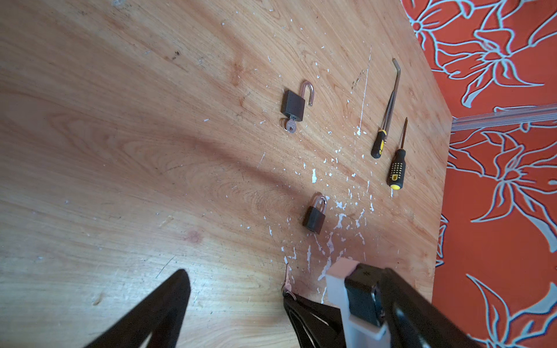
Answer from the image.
(1) Are my finger tips less than 50cm off from the small black padlock located at [314, 219]?
Solution: Yes.
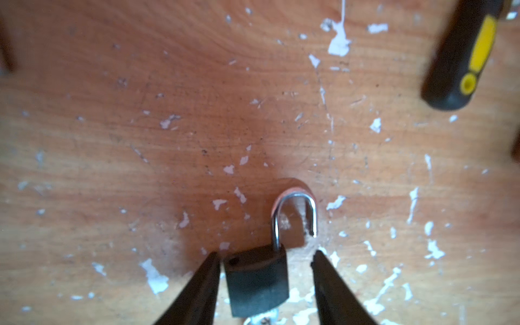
(2) Are my finger tips less than 8cm off from the silver shackle?
Solution: Yes.
